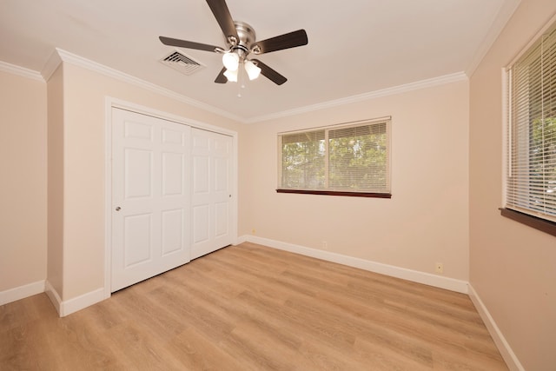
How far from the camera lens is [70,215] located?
1.86m

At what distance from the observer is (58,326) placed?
1.69 meters

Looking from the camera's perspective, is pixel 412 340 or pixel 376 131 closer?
pixel 412 340

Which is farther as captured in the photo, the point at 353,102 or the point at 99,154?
the point at 353,102

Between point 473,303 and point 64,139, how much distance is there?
170 inches

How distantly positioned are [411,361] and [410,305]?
71 centimetres

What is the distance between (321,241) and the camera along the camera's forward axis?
3.09 meters

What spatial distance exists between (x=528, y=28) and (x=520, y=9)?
0.17 m

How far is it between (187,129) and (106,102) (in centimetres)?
93

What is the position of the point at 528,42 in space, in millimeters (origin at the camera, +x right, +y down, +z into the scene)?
(1574, -900, 1207)

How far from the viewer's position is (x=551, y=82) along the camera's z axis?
108cm

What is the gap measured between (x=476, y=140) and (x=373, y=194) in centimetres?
114

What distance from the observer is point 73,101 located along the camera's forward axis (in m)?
1.87

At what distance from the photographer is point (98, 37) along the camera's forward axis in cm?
163

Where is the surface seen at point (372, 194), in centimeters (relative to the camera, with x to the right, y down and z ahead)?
(129, 12, 263)

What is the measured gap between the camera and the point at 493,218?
63.9 inches

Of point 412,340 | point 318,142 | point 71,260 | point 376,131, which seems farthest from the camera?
point 318,142

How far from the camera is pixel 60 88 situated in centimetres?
188

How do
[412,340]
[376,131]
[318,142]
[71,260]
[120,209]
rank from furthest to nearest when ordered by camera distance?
[318,142]
[376,131]
[120,209]
[71,260]
[412,340]

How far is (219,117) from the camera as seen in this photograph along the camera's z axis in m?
3.35

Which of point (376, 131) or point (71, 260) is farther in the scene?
point (376, 131)

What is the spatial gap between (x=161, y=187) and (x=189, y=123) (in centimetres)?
102

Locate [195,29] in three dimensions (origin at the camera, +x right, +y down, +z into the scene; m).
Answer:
(-0.65, -1.24, 1.53)
